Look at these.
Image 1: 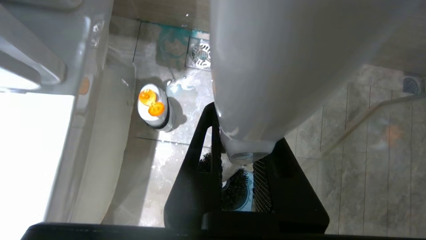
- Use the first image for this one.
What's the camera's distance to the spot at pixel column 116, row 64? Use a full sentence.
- The range from the camera to the spot at pixel column 116, row 64 is 530 mm.
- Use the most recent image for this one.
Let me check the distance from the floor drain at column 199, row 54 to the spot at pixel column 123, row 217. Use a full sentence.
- The segment joining the floor drain at column 199, row 54 and the spot at pixel column 123, row 217 has a length of 534 mm.
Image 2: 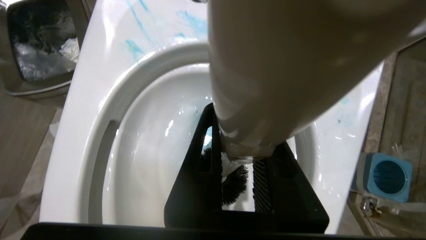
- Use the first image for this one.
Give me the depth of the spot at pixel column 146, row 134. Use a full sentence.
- The spot at pixel column 146, row 134 sits 641 mm from the camera.
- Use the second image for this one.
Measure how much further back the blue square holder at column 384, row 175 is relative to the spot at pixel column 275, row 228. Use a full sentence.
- Along the optical axis, the blue square holder at column 384, row 175 lies beyond the spot at pixel column 275, row 228 by 473 mm.
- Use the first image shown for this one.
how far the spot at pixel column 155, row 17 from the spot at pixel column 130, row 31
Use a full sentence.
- The Euclidean distance from the spot at pixel column 155, row 17 to the spot at pixel column 130, row 31 measures 94 mm.
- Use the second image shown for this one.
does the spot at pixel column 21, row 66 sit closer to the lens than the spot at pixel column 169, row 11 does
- no
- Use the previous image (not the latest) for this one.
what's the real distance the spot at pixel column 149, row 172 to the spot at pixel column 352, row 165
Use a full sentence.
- The spot at pixel column 149, row 172 and the spot at pixel column 352, row 165 are 632 mm apart.
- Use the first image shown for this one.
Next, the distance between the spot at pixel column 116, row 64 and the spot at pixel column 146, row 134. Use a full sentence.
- Going straight from the spot at pixel column 116, row 64 to the spot at pixel column 146, row 134 covers 213 mm.
